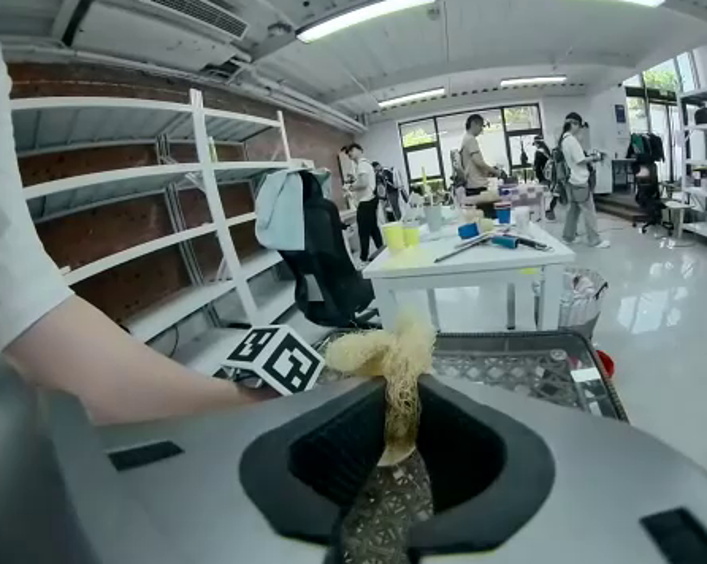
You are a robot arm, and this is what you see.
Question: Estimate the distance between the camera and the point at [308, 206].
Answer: I'd estimate 1075 mm.

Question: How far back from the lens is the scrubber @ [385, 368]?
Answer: Approximately 103 mm.

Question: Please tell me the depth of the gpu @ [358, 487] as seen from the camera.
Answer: The camera can't see the gpu from here.

